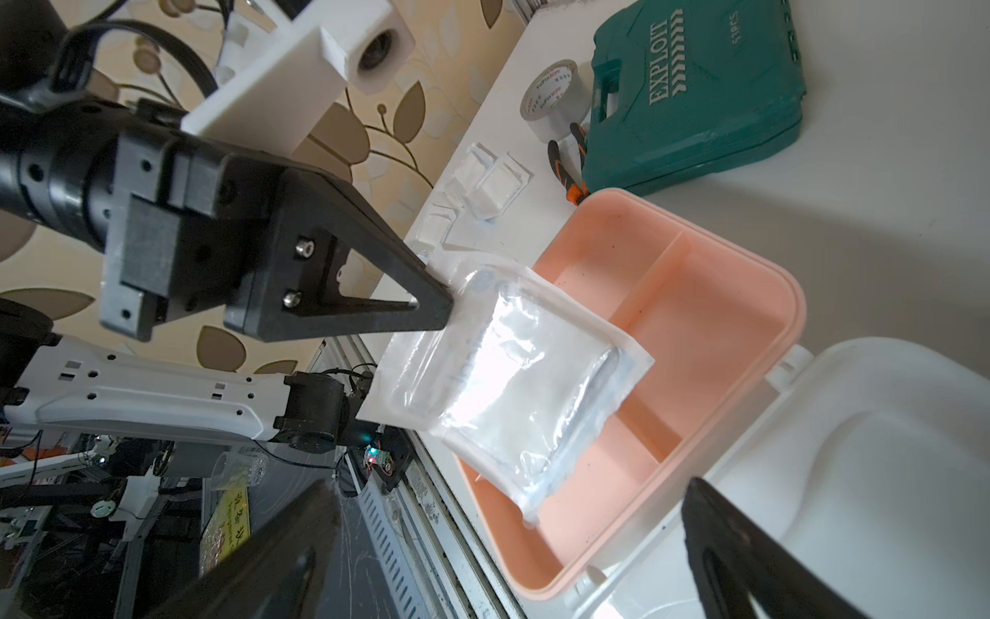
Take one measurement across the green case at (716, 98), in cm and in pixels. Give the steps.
Real span ≈ 21.4 cm
Edge pixels: (592, 98), (803, 98)
Span in the image = 803 - 592 = 211 px
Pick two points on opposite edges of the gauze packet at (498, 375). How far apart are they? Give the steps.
Real span ≈ 9.4 cm
Edge pixels: (449, 449), (557, 288)
Span in the image = √((557 - 449)² + (449 - 288)²) = 194 px
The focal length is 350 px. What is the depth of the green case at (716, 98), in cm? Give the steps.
Depth = focal length · real span / span in the image = 350 · 21.4 / 211 = 35.5 cm
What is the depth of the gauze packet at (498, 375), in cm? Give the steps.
Depth = focal length · real span / span in the image = 350 · 9.4 / 194 = 17.0 cm
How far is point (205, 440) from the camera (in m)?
0.380
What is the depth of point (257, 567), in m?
0.069
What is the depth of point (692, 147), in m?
0.319
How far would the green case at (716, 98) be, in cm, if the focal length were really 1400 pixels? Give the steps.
Depth = focal length · real span / span in the image = 1400 · 21.4 / 211 = 142.0 cm
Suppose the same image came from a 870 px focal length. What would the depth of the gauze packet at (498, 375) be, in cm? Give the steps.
Depth = focal length · real span / span in the image = 870 · 9.4 / 194 = 42.2 cm
